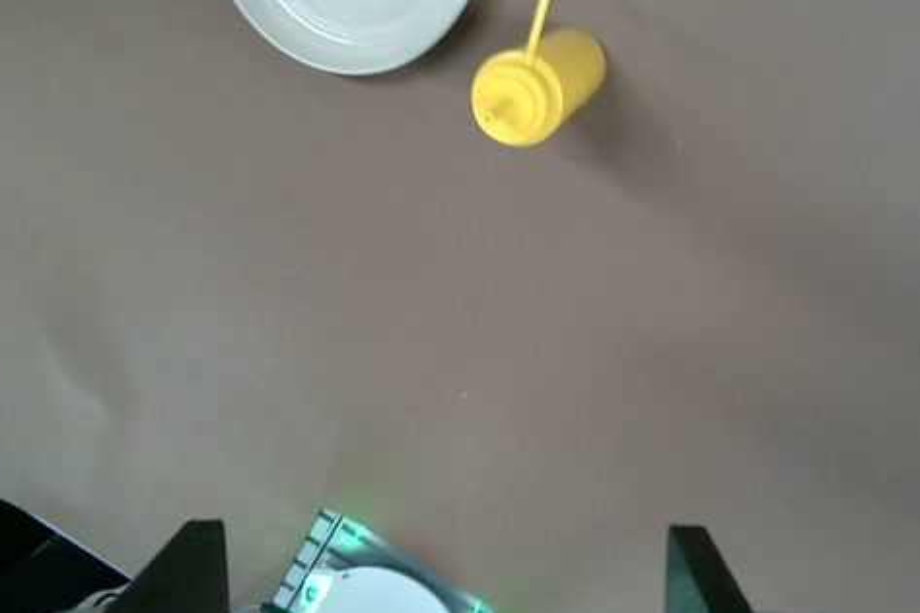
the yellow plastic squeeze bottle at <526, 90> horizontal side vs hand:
Right
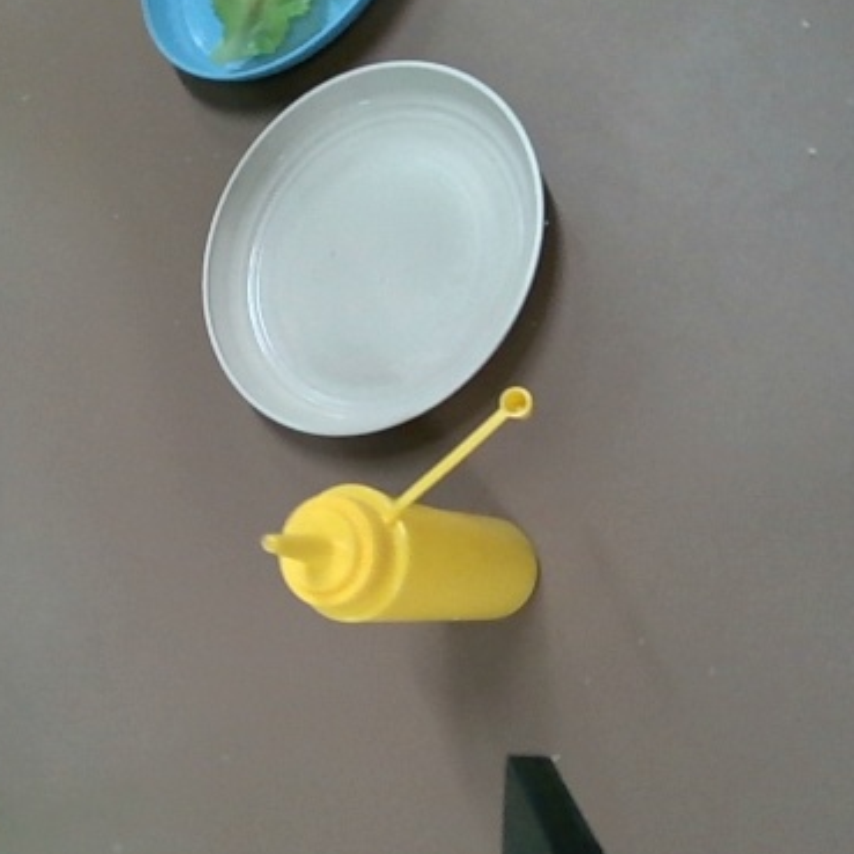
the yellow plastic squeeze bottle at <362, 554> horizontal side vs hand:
Right
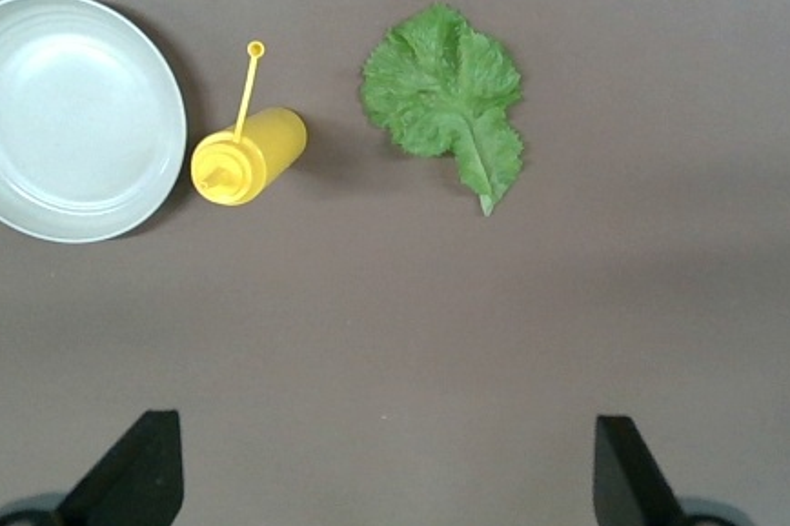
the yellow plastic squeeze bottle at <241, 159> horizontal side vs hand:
Left
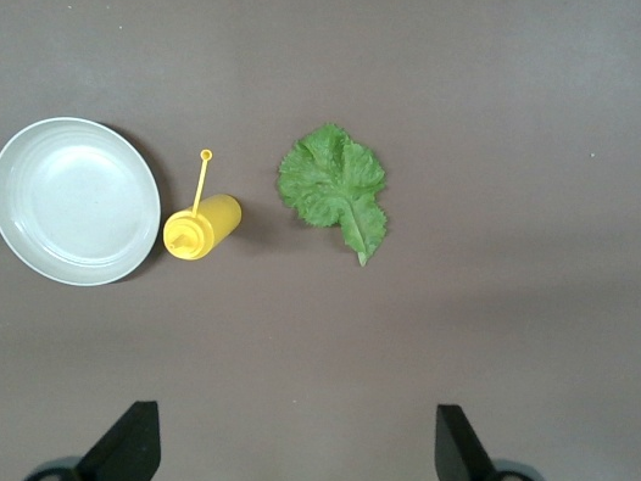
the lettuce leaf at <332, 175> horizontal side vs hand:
Right
